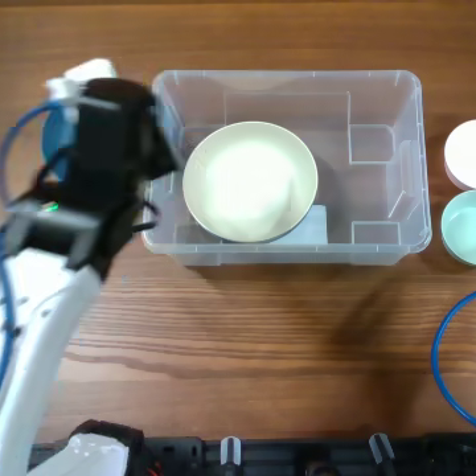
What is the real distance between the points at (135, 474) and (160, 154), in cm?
36.5
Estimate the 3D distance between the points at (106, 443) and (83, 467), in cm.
7.3
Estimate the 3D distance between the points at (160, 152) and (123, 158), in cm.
11.6
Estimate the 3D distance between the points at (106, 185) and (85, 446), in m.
0.301
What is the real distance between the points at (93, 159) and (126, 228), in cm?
6.2
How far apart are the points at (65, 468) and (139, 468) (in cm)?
14.5
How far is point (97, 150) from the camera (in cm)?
48.7
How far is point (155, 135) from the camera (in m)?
0.614
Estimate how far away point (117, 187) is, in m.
0.499
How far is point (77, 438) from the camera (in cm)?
65.3
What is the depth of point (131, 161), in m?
0.516
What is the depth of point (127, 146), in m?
0.507
